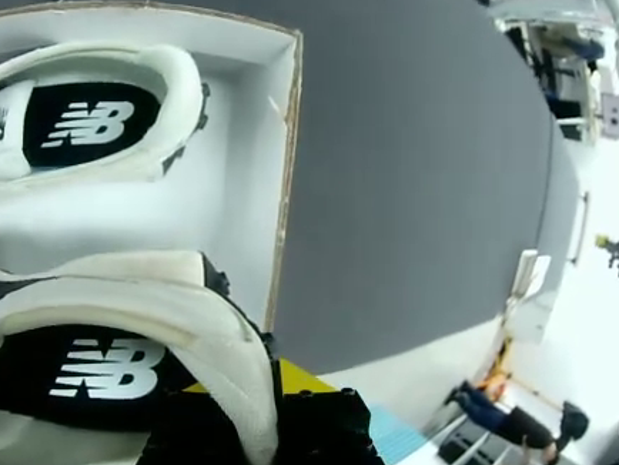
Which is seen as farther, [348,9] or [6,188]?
[348,9]

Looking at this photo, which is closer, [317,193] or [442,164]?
[317,193]

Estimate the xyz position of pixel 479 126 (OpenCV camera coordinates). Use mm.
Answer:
(302, -184, 442)

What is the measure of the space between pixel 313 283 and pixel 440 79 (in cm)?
33.2

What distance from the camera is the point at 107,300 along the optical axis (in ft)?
0.242

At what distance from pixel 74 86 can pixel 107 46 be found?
0.051 metres

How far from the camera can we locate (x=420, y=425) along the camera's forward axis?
2658mm

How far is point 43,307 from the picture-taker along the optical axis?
6.3 centimetres

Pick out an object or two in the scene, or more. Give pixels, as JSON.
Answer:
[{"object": "shoe", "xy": [77, 371]}]

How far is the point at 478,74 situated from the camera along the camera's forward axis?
420mm

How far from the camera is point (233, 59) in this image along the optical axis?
0.163 meters

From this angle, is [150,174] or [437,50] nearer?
[150,174]

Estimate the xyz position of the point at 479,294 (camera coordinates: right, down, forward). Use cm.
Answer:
(38.6, 13.0, 58.7)

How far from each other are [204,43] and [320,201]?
0.617 ft

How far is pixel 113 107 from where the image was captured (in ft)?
0.472

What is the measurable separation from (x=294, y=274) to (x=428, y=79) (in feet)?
1.021

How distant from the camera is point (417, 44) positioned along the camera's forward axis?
1.070ft

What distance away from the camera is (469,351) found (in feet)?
9.001
